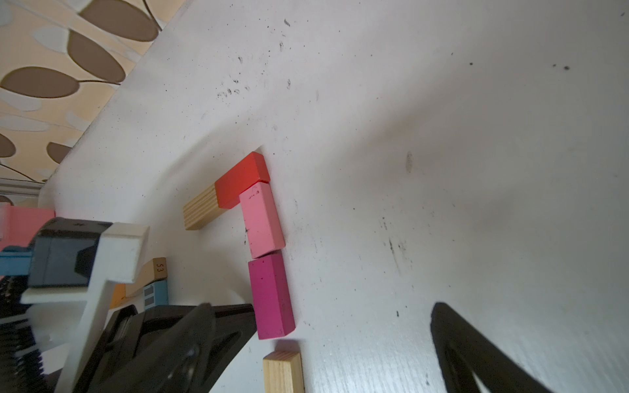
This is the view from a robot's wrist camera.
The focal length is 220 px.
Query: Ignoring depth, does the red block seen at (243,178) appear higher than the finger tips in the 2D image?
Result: Yes.
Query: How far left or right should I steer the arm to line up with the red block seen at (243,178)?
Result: The lateral move that lines the hand up with the red block seen at (243,178) is 7.5 cm left.
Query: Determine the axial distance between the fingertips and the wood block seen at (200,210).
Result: To be level with the wood block seen at (200,210), the gripper must still advance 15.0 cm.
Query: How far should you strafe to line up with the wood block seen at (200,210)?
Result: The off-center distance of the wood block seen at (200,210) from the gripper centerline is 13.4 cm left.
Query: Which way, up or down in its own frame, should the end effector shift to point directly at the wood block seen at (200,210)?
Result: To aim directly at the wood block seen at (200,210), the end effector must shift, in its own frame, down.
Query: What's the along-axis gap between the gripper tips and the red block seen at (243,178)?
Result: Along the gripper's pointing direction, the red block seen at (243,178) lies ahead of the fingertips by 13.8 cm.
